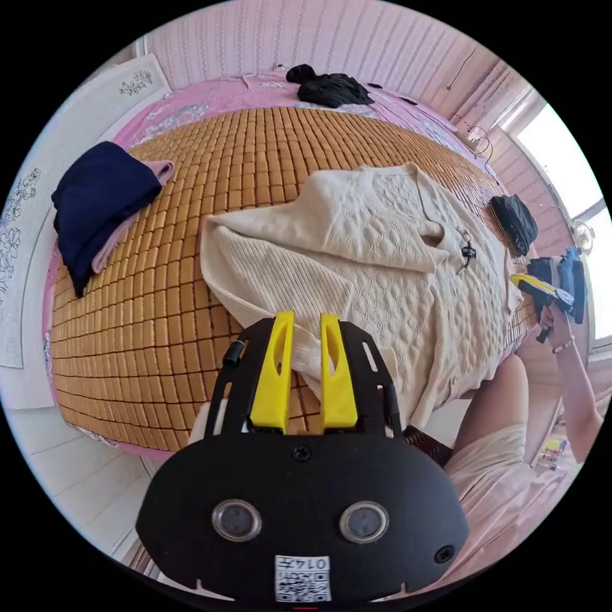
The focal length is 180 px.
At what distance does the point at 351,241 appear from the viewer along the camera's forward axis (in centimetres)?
21.4

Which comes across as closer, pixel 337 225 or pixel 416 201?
pixel 337 225

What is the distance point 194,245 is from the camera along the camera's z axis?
221mm

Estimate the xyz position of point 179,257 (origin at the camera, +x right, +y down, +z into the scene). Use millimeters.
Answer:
(-190, -80, 214)

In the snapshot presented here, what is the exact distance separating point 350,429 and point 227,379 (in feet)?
0.184

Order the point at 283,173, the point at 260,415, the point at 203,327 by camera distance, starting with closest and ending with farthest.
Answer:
1. the point at 260,415
2. the point at 203,327
3. the point at 283,173

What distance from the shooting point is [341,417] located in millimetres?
61

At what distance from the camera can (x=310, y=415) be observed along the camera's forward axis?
8.12 inches

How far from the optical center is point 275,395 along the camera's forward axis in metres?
0.068

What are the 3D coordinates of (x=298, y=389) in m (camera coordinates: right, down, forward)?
(-0.013, 0.096, 0.211)

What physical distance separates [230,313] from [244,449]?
0.188 metres

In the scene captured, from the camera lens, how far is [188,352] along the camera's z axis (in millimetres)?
197

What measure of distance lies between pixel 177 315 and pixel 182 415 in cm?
13.7

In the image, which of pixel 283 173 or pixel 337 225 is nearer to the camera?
pixel 337 225

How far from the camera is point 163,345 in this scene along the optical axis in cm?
19.3

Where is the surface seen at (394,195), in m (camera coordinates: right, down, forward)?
(0.169, -0.233, 0.289)

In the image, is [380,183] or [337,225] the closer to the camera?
[337,225]

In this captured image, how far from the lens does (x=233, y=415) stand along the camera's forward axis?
59 millimetres

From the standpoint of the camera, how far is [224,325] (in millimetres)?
207

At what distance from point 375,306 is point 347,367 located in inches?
6.47

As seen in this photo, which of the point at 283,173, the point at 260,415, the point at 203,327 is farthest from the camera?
the point at 283,173

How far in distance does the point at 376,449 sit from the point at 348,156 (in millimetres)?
469

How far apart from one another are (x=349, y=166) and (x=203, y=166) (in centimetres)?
29.9
